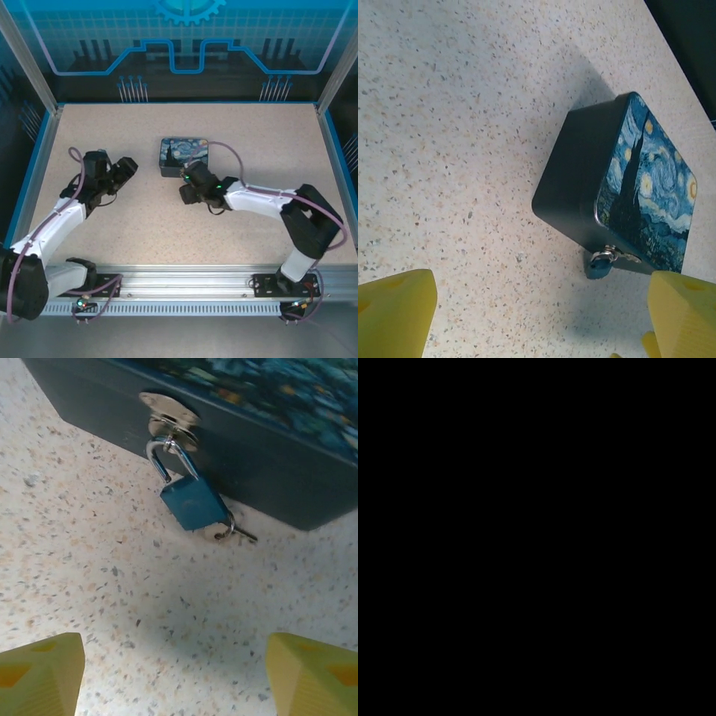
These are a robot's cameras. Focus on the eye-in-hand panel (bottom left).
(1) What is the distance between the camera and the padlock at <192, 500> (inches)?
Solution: 5.4 in
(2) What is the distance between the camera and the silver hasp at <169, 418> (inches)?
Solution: 4.4 in
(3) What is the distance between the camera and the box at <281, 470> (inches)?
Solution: 4.4 in
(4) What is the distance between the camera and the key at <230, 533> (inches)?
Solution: 6.2 in
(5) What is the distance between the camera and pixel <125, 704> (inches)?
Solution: 5.6 in
